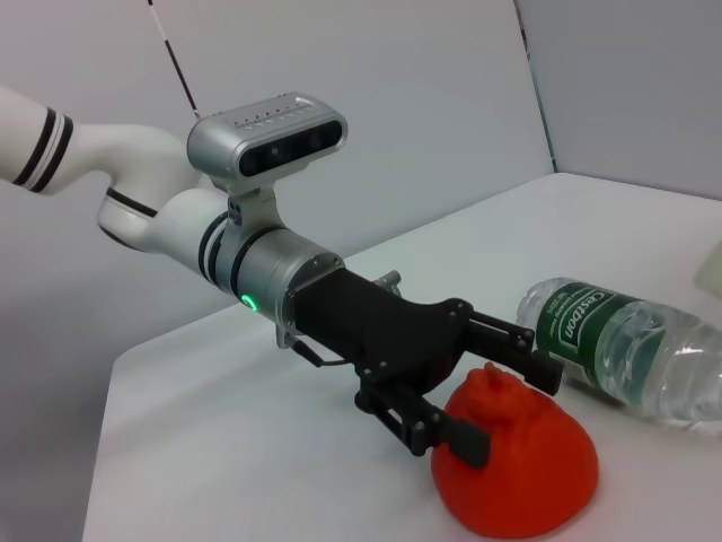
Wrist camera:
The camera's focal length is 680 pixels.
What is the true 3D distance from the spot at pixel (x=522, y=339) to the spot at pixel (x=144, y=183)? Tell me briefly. About 28.9 centimeters.
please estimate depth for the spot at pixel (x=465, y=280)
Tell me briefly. 66.1 centimeters, roughly.
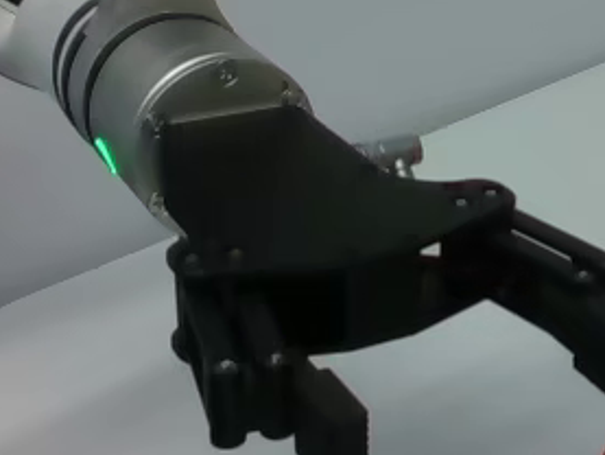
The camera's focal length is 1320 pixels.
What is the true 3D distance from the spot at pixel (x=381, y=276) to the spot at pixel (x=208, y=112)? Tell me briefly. About 8.0 centimeters.
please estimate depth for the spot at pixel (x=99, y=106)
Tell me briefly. 37.6 centimeters, roughly.
